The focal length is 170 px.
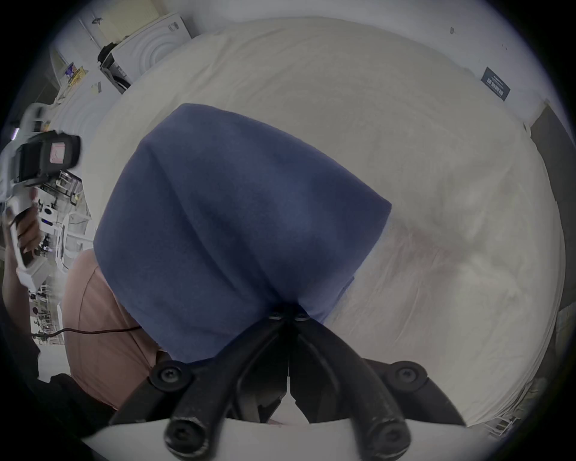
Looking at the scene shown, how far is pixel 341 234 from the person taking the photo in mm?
110

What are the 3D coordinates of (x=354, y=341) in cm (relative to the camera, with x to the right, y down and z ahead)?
(4.9, 8.2, 10.3)

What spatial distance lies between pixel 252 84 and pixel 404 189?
0.703 feet

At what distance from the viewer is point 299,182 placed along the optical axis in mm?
117

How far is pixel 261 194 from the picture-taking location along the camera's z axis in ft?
0.38

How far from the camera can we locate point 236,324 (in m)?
0.11

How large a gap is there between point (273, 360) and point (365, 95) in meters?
0.24

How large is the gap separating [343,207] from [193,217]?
0.372 ft

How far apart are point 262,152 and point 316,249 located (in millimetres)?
84

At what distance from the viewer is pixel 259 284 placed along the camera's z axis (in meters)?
0.11

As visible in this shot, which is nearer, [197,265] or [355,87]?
[197,265]

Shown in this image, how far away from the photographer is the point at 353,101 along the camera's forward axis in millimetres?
135

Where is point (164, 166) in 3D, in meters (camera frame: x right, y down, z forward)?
(-0.120, -0.062, 0.129)

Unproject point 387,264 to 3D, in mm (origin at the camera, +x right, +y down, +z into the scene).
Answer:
(72, 24, 108)

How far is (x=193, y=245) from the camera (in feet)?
0.39

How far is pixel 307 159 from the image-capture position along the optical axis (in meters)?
0.12

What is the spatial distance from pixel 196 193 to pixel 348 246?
0.12m

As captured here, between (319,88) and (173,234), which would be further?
(319,88)

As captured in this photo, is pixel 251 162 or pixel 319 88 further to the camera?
pixel 319 88

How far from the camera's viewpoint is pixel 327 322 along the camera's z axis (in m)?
0.11

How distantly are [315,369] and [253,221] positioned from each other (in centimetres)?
9.4
